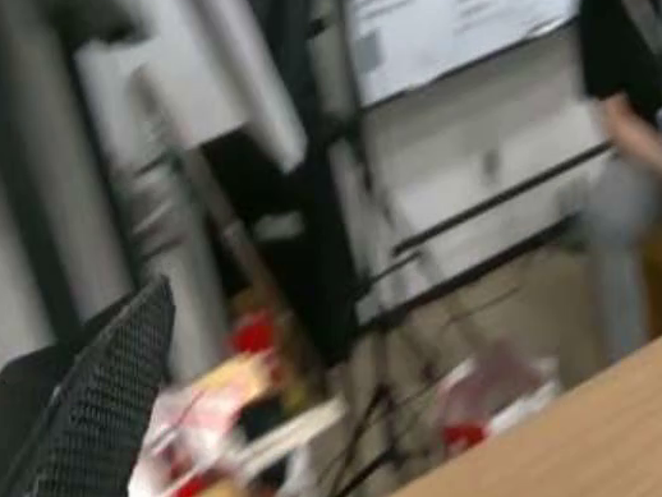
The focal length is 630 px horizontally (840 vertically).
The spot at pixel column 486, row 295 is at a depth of 2699 mm.
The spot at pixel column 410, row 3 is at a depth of 2332 mm.
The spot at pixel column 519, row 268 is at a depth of 2810 mm.
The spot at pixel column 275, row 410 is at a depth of 1049 mm.
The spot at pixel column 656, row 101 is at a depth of 1690 mm.
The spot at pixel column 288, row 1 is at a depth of 1070 mm.
